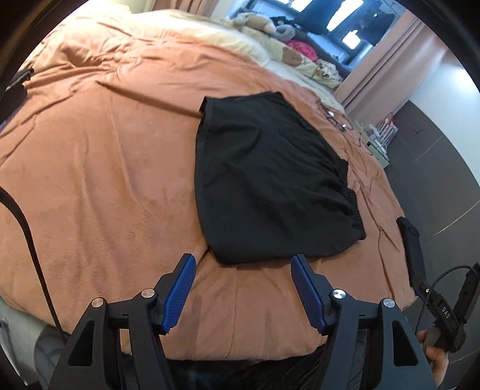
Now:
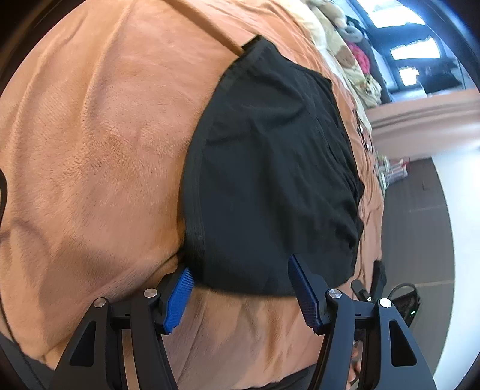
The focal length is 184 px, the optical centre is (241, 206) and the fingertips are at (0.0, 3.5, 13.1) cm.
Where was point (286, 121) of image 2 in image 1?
[249, 149]
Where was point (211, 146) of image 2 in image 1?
[206, 187]
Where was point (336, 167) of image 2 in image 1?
[306, 160]
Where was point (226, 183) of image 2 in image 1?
[222, 204]
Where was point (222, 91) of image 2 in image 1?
[199, 151]
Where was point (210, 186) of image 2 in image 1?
[213, 208]
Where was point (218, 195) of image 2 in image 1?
[219, 211]
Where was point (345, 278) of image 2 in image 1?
[352, 240]
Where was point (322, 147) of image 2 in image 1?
[288, 152]
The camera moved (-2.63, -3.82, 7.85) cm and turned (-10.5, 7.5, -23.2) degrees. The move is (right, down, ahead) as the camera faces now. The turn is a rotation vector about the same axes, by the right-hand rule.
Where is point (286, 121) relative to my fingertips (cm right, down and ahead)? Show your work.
In image 1: (249, 149)
Lens distortion: too large to triangulate
Estimated depth ~ 18.0 cm
Right of the camera ~ 4.9 cm
Down from the camera ~ -9.2 cm
From the fingertips = (right, down, depth) - fingertips = (4.9, -9.2, 18.0) - (0.0, 3.5, 13.1) = (4.9, -12.7, 4.9) cm
Between the fingers? no
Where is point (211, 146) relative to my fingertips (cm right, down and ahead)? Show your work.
In image 1: (206, 187)
Lens distortion: too large to triangulate
Estimated depth ~ 12.1 cm
Right of the camera ~ -2.0 cm
Down from the camera ~ -4.2 cm
From the fingertips = (right, down, depth) - fingertips = (-2.0, -4.2, 12.1) - (0.0, 3.5, 13.1) = (-2.0, -7.7, -1.0) cm
Between the fingers? no
